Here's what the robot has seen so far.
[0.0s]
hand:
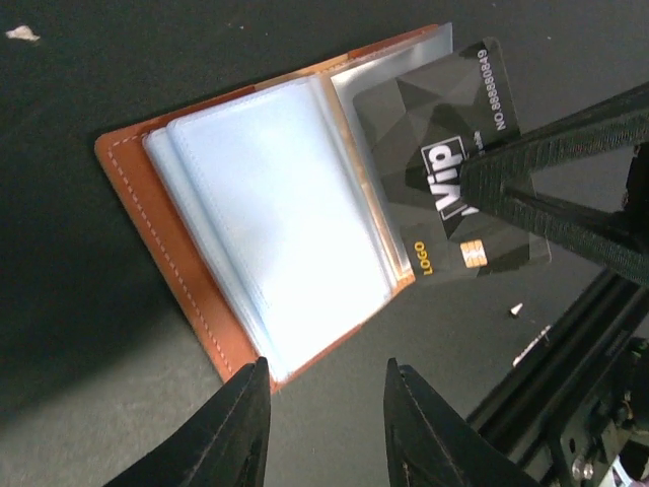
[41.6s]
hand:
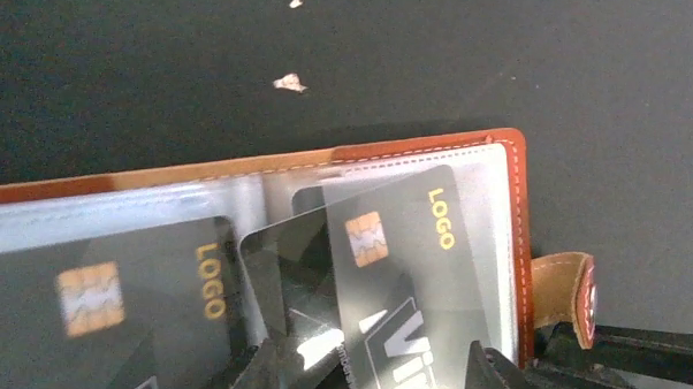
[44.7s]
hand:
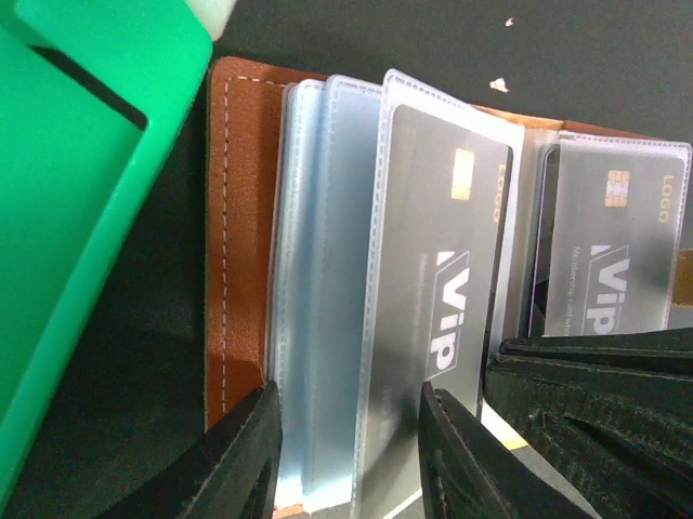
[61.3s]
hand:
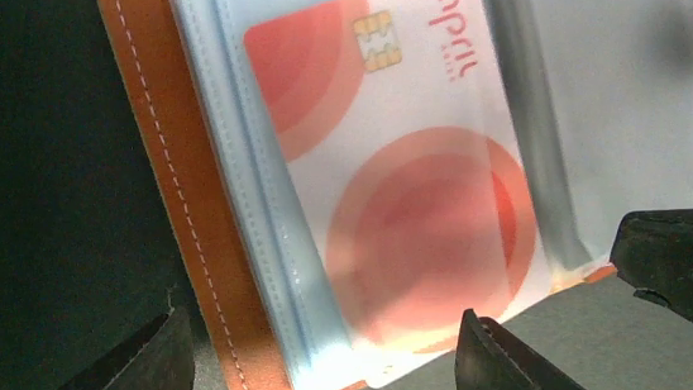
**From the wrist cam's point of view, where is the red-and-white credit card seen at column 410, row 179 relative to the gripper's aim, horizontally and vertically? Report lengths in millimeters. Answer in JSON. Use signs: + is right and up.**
{"right_mm": 18, "up_mm": 22}

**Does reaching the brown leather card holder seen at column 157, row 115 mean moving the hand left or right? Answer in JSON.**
{"result": "left"}

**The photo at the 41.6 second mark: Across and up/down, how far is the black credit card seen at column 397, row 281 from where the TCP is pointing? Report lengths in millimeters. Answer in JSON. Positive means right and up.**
{"right_mm": 6, "up_mm": 12}

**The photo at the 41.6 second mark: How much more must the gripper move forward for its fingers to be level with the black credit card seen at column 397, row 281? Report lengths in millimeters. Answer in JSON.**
{"result_mm": 16}

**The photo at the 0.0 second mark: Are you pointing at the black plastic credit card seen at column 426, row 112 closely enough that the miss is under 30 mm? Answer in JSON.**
{"result": false}

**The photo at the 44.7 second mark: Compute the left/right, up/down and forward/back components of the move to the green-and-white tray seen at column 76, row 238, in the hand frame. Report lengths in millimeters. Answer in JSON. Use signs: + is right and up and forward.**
{"right_mm": -33, "up_mm": 52, "forward_mm": -26}

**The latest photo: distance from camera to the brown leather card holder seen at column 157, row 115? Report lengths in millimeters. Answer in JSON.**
{"result_mm": 100}

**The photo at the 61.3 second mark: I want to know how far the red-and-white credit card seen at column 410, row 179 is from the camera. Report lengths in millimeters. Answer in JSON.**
{"result_mm": 109}

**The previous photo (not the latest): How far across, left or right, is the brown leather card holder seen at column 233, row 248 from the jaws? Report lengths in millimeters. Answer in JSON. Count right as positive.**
{"right_mm": -24}

